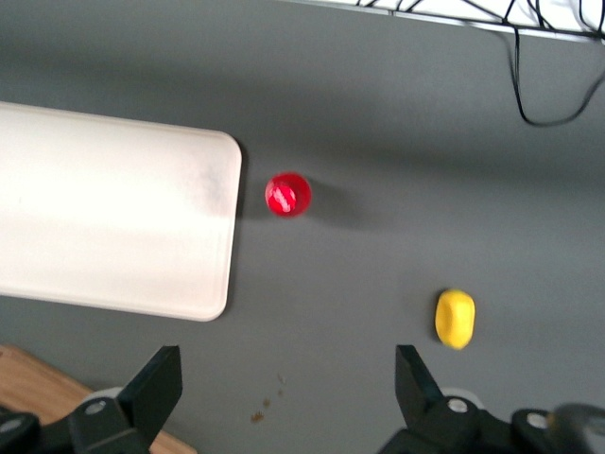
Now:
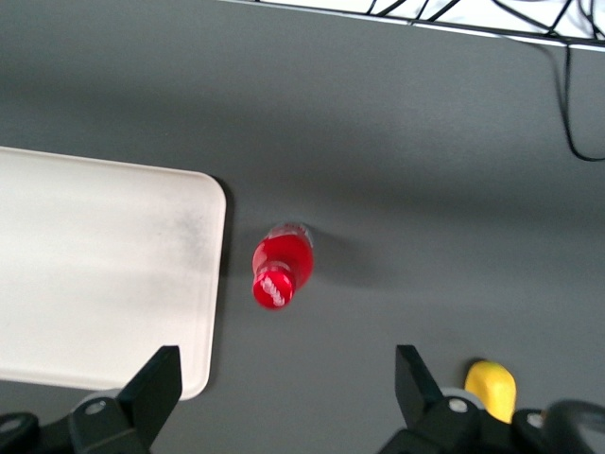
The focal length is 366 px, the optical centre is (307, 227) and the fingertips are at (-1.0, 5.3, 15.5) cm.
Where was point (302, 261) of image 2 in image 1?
[304, 207]
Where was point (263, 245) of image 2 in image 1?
[271, 193]
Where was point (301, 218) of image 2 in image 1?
[303, 171]
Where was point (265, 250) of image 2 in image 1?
[273, 197]
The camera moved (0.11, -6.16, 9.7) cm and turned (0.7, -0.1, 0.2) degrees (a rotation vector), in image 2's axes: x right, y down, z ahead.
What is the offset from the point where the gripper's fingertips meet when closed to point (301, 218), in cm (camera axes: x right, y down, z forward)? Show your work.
Match in image 1: (303, 171)
Lens distortion: small
Without the rotation = (303, 171) rotated by (-0.7, 0.1, -0.2) degrees = (303, 176)
Shift in y = 176 - 218 = -42 px
Pixels from centre = 176 - 227 = -51 px
Depth = (focal length × move down - pixels from centre × move ahead) / shift = (366 × (-6.16) - (-51) × 9.7) / (-42) = (-2254.56 - (-494.7)) / (-42) = -1759.86 / (-42) = 41.9 cm
Right of the camera = (x - centre x) × depth / focal length = (301 - 307) × 41.9 / 366 = -0.7 cm
Down from the camera = (y - centre y) × depth / focal length = (218 - 227) × 41.9 / 366 = -1.0 cm
Offset = (right, down, depth) - fingertips = (-0.7, -1.0, 41.9) - (-1.0, 5.3, 15.5) = (0.3, -6.3, 26.4) cm
Between the fingers? no
